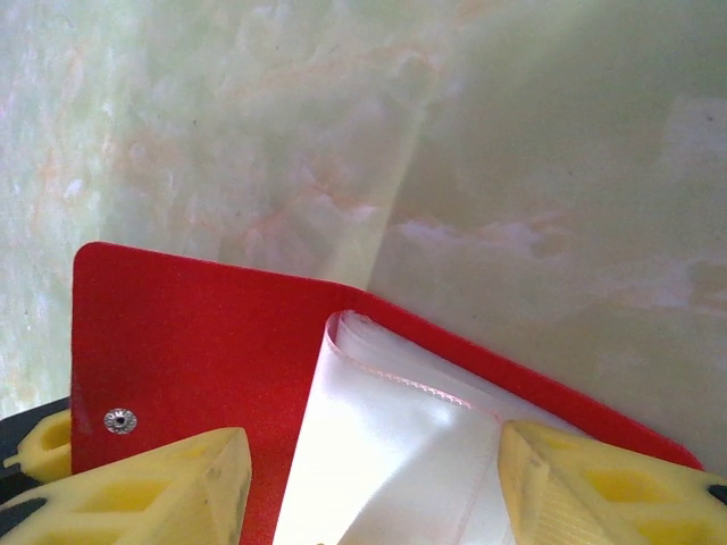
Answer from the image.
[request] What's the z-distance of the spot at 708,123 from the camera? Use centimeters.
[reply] 7.5cm.
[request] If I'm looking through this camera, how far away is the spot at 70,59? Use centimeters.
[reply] 23.9cm.
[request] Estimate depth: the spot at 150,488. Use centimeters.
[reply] 7.1cm.
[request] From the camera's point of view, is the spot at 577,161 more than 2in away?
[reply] Yes.
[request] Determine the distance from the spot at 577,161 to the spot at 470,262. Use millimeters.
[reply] 31mm.
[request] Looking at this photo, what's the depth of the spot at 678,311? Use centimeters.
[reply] 8.0cm.
